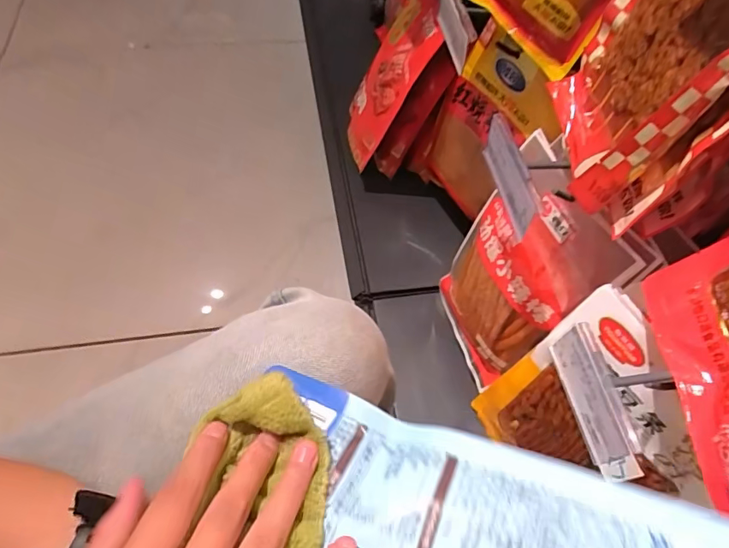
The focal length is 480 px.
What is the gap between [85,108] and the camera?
4.412ft

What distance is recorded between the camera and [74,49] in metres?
1.348

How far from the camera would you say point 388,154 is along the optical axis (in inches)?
29.84

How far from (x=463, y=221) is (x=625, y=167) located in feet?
1.327

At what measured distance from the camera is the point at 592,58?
38.9 centimetres

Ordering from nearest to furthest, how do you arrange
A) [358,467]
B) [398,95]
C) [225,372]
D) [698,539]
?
[698,539]
[358,467]
[225,372]
[398,95]

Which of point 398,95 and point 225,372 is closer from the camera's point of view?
point 225,372

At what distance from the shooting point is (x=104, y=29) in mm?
1322

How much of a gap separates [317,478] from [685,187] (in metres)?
0.303

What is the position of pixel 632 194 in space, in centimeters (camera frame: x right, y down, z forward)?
(19.1, -5.6, 34.6)

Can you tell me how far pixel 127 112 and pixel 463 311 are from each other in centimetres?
117.2

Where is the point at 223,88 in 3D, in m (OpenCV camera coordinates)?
(-0.386, -0.509, 1.330)

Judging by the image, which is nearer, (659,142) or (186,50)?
(659,142)

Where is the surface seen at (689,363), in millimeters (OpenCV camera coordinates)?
(208, 57, 311)

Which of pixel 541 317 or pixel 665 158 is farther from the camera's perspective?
pixel 541 317

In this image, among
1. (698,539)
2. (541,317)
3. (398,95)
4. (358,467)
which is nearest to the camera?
(698,539)

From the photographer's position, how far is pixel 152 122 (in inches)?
52.36

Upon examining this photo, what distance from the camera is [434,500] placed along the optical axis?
210 mm

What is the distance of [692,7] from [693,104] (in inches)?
2.76

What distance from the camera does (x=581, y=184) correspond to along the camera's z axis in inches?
13.86

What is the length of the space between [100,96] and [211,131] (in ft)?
1.018

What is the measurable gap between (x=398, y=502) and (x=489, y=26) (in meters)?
0.535

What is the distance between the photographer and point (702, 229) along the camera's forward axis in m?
0.353
